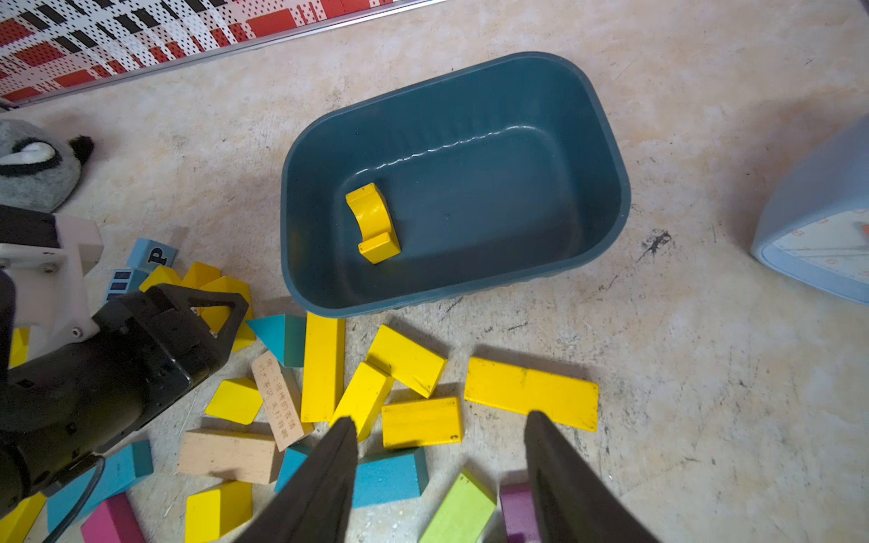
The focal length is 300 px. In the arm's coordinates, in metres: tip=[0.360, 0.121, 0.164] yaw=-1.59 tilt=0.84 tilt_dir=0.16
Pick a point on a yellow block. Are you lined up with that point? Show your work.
Yellow block: at (508, 387)
Going straight down, the gripper lands at: (477, 411)
Gap right in the picture ~ 0.025 m
Gap up in the picture ~ 0.015 m
Picture right, in the arm's axes = (cos(yaw), sin(yaw)) = (cos(-1.59), sin(-1.59)) = (-0.019, -1.000)
Picture up, in the arm's axes = (-sin(yaw), cos(yaw)) = (1.000, -0.019)
Move = gap right * picture right + gap up * picture up = 0.025 * (-0.019, -1.000) + 0.015 * (1.000, -0.019) = (0.015, -0.025) m
Goal = tip + move = (0.360, 0.121) + (0.015, -0.025) = (0.375, 0.096) m
Length of the move = sqrt(0.015**2 + (-0.025)**2) = 0.029 m
Lined up (within 0.02 m)? 0.029 >= 0.02, so no
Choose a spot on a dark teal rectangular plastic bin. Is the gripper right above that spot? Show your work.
Dark teal rectangular plastic bin: at (487, 151)
Going straight down, the gripper lands at: (477, 411)
Gap right in the picture ~ 0.020 m
Gap up in the picture ~ 0.210 m
Picture right, in the arm's axes = (cos(yaw), sin(yaw)) = (cos(-1.59), sin(-1.59)) = (-0.019, -1.000)
Picture up, in the arm's axes = (-sin(yaw), cos(yaw)) = (1.000, -0.019)
Move = gap right * picture right + gap up * picture up = 0.020 * (-0.019, -1.000) + 0.210 * (1.000, -0.019) = (0.210, -0.024) m
Goal = tip + move = (0.360, 0.121) + (0.210, -0.024) = (0.570, 0.097) m
Length of the move = sqrt(0.210**2 + (-0.024)**2) = 0.211 m
Lined up (within 0.02 m)? 0.211 >= 0.02, so no
